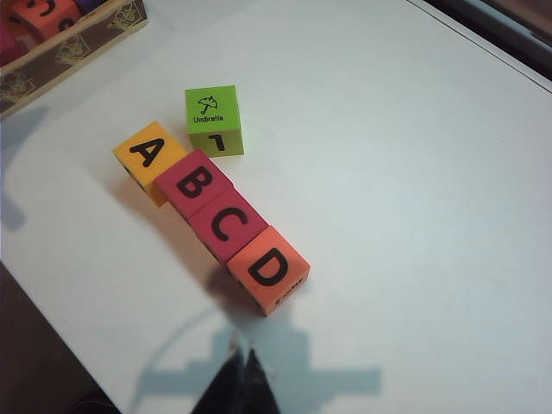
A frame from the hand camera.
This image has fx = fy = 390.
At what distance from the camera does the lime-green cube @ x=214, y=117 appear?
The depth is 15.0 inches.
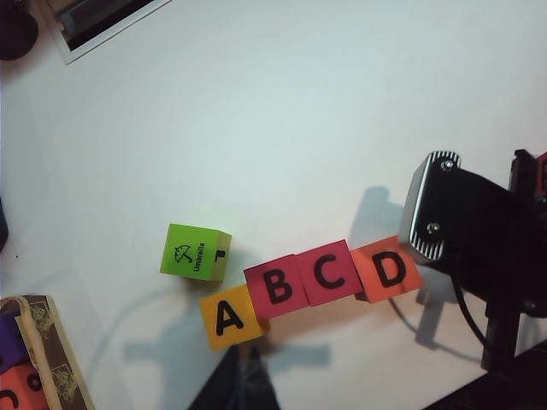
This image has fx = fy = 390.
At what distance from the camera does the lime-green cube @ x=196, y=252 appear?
The depth is 15.0 inches.
